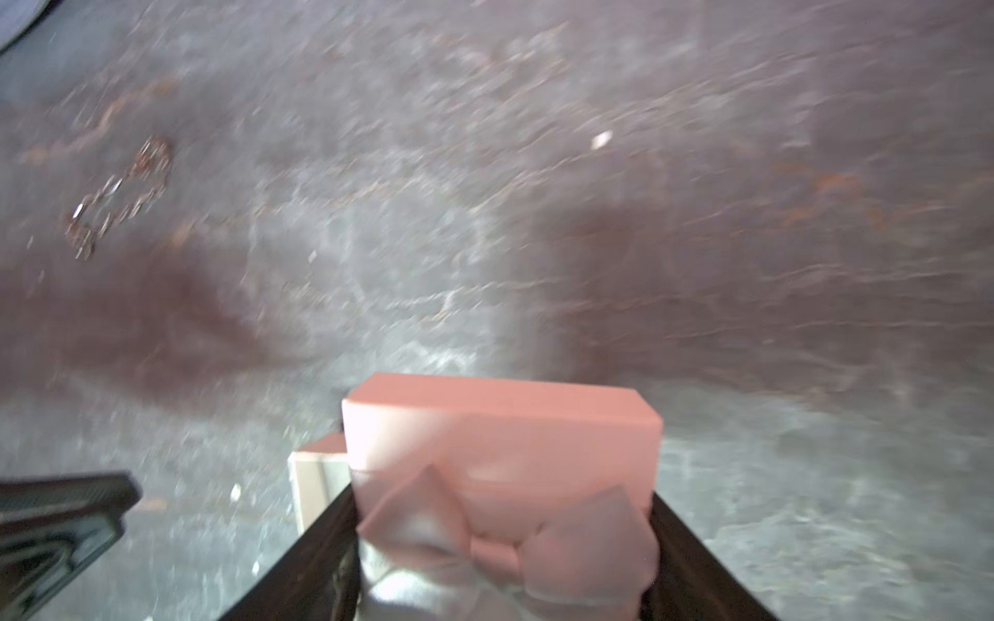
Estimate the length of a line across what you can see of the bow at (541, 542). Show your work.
Physical size ≈ 6.3 cm
Edge pixels: (360, 524), (657, 555)
Size in pixels = sqrt((657 - 360)^2 + (555 - 524)^2) = 299 px
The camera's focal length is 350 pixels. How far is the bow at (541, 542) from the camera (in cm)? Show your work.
Distance from the camera = focal length * physical size / size in pixels = 350 * 6.3 / 299 = 7.4 cm
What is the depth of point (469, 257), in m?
0.184
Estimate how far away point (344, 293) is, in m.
0.202
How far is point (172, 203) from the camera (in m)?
0.236
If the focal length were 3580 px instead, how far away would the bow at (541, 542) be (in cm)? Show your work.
Distance from the camera = focal length * physical size / size in pixels = 3580 * 6.3 / 299 = 75.4 cm
